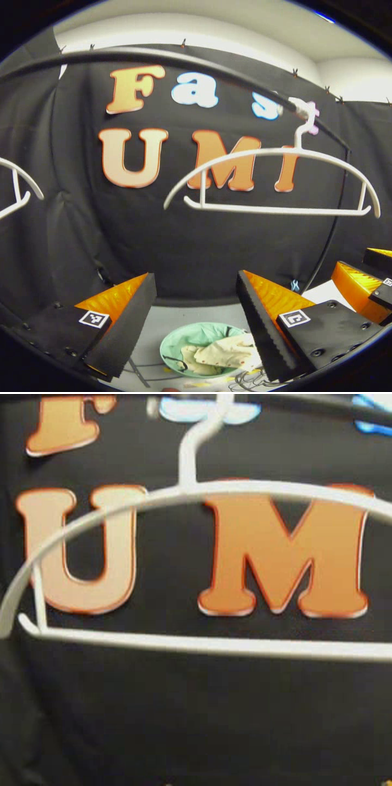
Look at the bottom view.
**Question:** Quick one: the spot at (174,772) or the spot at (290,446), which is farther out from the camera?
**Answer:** the spot at (174,772)

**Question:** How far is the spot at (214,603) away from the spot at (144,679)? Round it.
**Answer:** 0.27 m

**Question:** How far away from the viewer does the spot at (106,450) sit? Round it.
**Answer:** 0.89 m

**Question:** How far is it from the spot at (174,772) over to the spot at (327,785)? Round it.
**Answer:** 0.40 m

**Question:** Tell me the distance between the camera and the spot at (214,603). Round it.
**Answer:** 0.89 m

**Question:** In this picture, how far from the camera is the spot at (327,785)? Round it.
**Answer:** 0.92 m

